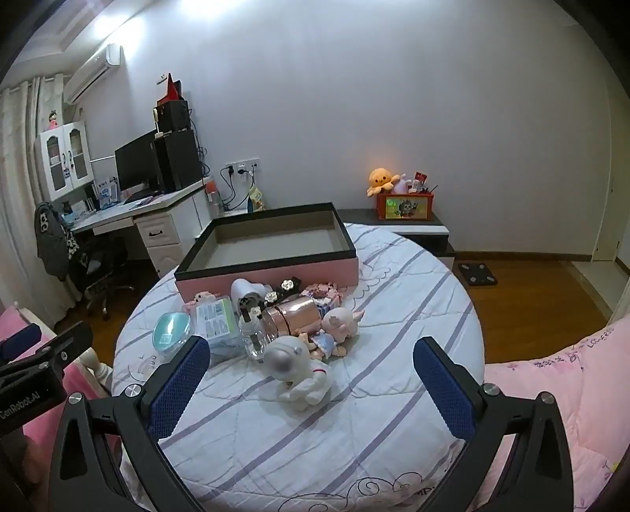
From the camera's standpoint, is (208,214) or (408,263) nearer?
(408,263)

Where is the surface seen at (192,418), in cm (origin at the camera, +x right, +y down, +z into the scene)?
(-12.0, 15.1, 19.3)

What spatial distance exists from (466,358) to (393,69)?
5.121ft

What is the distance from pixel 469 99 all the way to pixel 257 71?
1366mm

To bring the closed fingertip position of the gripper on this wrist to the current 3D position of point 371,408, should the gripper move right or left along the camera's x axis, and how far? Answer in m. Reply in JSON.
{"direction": "right", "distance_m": 0.056}

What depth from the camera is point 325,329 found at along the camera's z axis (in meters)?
0.261

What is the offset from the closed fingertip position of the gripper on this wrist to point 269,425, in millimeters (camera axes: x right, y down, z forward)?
(-39, 108, 61)

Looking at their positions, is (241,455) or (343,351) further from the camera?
(343,351)

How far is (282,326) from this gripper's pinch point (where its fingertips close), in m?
0.117

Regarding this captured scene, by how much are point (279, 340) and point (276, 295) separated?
96 millimetres

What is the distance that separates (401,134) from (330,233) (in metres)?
1.168

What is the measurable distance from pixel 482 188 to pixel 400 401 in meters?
1.728

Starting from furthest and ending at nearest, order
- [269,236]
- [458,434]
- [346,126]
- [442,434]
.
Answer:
[346,126] → [269,236] → [442,434] → [458,434]

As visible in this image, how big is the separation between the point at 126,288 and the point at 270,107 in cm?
181.1

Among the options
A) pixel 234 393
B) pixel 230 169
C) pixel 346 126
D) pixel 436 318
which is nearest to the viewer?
pixel 234 393

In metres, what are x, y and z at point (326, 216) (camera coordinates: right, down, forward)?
(0.037, -0.122, 0.538)

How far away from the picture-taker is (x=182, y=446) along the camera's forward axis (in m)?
0.165

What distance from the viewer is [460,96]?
101.8cm

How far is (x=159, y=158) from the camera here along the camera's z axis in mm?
1141

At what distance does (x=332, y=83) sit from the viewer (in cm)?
112.8

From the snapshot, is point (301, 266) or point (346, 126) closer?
point (301, 266)

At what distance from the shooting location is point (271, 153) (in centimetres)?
141.6

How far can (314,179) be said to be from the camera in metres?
1.478

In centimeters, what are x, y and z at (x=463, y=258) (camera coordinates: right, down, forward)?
(117.1, -8.7, 159.8)

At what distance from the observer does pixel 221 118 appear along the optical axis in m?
1.300

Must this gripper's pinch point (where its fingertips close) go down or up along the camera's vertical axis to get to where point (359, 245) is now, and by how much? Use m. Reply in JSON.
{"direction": "up", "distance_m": 0.083}

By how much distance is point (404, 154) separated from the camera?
1312mm
